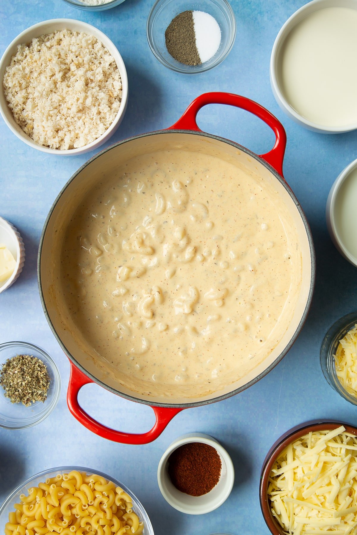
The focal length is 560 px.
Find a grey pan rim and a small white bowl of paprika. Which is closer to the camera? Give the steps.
Grey pan rim: at (287, 345), depth ≈ 49.0 cm
Small white bowl of paprika: at (196, 474), depth ≈ 58.4 cm
Compare the depths: 49.0 < 58.4
Closer to the camera: grey pan rim
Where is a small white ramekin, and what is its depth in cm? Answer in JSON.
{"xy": [204, 499], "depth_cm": 58.0}
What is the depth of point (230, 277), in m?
0.538
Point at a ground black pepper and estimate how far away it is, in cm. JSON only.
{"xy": [182, 39], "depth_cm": 57.6}
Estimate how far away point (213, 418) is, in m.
0.593
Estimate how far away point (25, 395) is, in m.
0.595
